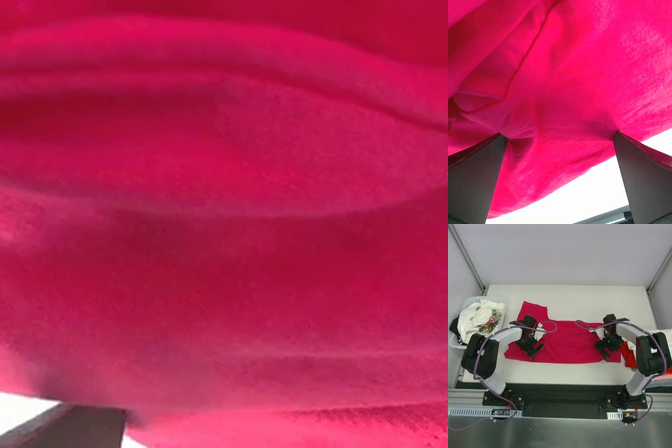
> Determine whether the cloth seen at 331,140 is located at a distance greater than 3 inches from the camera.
yep
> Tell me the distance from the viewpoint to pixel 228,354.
about 4.9 inches
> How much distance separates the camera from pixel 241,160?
about 4.1 inches
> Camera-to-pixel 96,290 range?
about 4.9 inches
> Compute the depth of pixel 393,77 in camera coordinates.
about 3.8 inches
